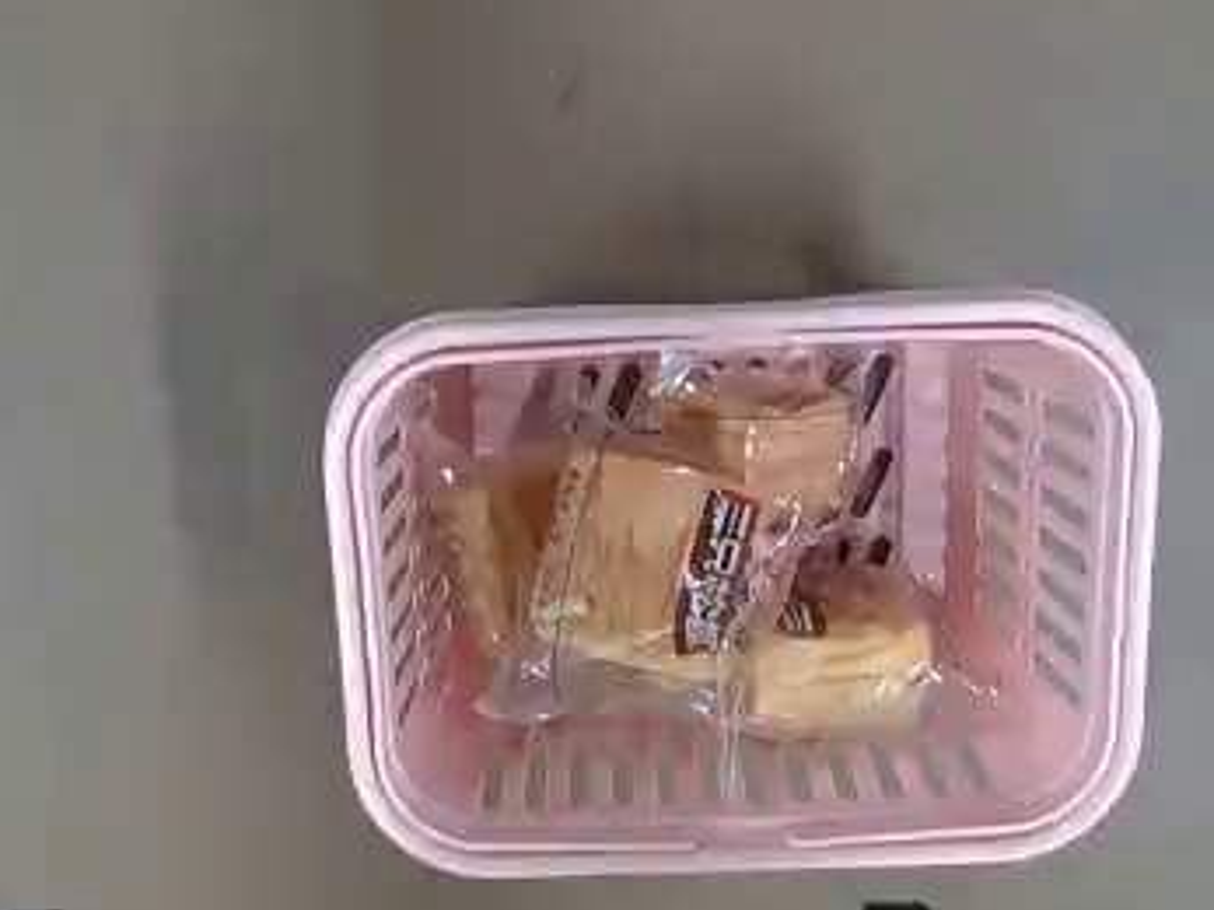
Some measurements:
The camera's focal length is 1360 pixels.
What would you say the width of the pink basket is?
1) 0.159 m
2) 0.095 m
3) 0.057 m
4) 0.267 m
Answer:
4) 0.267 m
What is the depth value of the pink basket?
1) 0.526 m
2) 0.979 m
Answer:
1) 0.526 m
